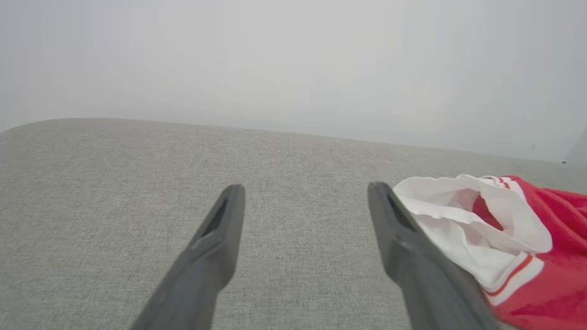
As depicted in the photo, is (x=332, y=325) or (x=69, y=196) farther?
(x=69, y=196)

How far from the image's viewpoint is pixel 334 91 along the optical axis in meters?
0.533

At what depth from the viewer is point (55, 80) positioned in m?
0.481

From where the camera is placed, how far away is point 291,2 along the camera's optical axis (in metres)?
0.441

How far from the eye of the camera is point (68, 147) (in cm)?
33.0

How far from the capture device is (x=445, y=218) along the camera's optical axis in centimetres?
24.4

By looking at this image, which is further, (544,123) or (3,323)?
(544,123)

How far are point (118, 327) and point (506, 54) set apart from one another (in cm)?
65.2

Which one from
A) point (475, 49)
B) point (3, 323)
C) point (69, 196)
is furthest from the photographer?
point (475, 49)

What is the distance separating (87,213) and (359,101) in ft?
1.423

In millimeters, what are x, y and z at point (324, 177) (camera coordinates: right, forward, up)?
(32, 315, -13)

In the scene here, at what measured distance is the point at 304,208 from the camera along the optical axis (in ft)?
0.908

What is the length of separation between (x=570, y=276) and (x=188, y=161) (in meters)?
0.332

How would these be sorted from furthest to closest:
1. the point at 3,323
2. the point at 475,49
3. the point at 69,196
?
the point at 475,49 > the point at 69,196 > the point at 3,323

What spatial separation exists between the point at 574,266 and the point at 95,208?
370mm

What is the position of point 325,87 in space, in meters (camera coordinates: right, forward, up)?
(0.056, 0.527, 0.134)

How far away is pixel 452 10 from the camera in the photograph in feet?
1.520

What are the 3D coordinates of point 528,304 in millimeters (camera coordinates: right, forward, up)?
(163, 209, -98)

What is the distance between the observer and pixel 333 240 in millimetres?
249

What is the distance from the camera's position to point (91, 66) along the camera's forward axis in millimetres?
474

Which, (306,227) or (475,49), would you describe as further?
(475,49)

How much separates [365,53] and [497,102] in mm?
295

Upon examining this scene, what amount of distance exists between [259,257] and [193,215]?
0.068 m
